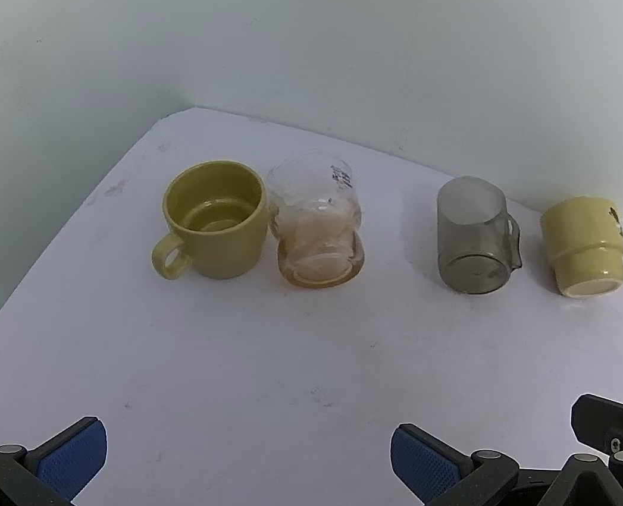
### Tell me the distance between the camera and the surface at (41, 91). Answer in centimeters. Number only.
61

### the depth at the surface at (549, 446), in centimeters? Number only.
32

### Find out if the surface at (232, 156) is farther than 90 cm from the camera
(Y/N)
N

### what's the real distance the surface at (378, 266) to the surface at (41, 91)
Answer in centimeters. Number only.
61

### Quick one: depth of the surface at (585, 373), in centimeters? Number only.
36

